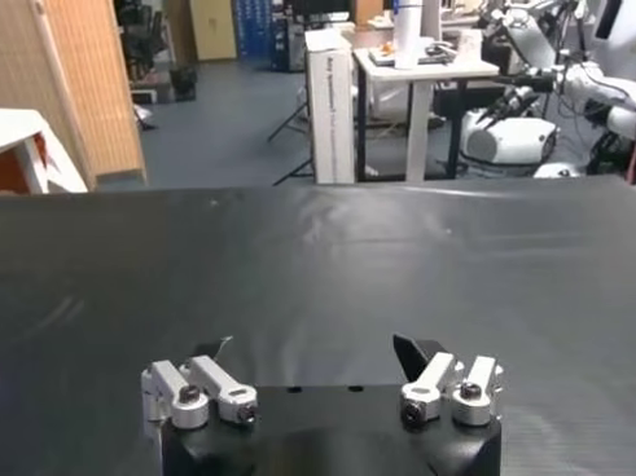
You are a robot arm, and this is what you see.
the surface at x=548, y=29 camera depth - 233.7 cm
the surface at x=468, y=194 or the surface at x=69, y=89 farther away - The surface at x=69, y=89
estimated depth of the surface at x=292, y=419 - 14.3 cm
the surface at x=376, y=440 distance to camera - 13.2 cm
the surface at x=362, y=351 depth value - 31.4 cm
